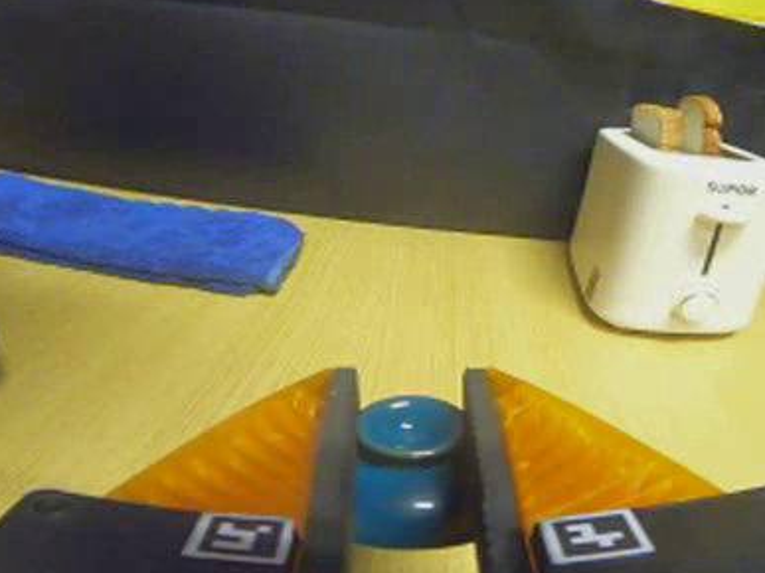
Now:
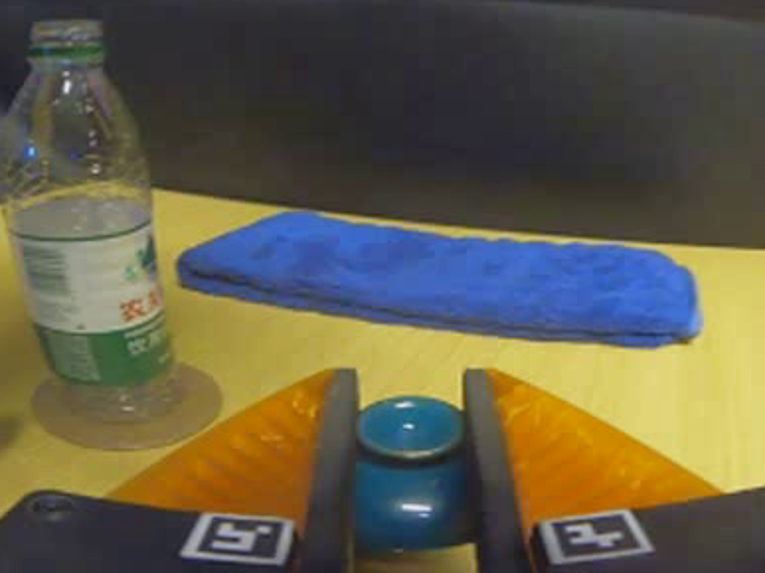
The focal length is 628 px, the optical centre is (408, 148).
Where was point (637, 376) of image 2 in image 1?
[209, 318]
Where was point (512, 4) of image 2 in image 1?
[175, 5]
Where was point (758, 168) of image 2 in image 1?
[384, 153]
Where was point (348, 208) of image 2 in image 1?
[49, 175]
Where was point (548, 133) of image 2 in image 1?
[201, 115]
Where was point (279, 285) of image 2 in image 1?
out of view
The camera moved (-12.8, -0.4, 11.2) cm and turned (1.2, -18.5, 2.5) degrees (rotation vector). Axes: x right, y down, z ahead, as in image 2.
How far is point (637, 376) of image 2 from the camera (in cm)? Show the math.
Same point in image 1: (209, 318)
Lens distortion: too large to triangulate
Depth ≈ 32.1 cm
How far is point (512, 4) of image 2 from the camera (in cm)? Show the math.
Same point in image 1: (175, 5)
Lens distortion: too large to triangulate
Depth ≈ 50.4 cm
